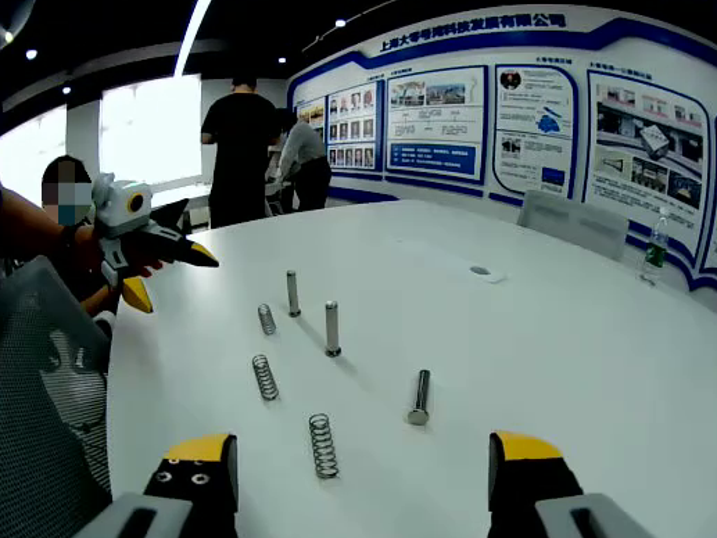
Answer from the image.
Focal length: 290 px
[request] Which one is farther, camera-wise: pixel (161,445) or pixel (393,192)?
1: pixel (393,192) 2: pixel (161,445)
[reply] 1
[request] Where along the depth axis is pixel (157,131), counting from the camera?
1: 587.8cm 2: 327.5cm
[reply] 2
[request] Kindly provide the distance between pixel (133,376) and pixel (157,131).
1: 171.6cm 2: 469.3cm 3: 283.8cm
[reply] 2
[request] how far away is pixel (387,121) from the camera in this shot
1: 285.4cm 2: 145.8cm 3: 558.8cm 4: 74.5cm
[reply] 1
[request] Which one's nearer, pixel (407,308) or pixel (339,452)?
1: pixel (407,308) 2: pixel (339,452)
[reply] 2
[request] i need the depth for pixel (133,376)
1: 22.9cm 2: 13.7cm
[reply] 1
